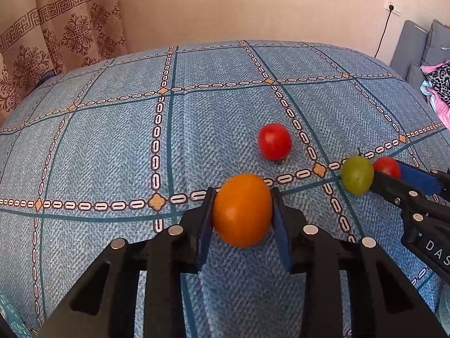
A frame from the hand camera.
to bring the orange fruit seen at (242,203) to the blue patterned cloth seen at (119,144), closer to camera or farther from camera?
Farther.
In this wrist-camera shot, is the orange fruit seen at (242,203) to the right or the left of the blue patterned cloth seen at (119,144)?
Right.
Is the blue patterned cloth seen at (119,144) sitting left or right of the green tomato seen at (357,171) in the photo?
Left.
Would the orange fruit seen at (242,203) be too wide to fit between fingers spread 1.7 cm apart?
Yes.
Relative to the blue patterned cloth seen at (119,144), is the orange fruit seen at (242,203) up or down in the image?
Down.
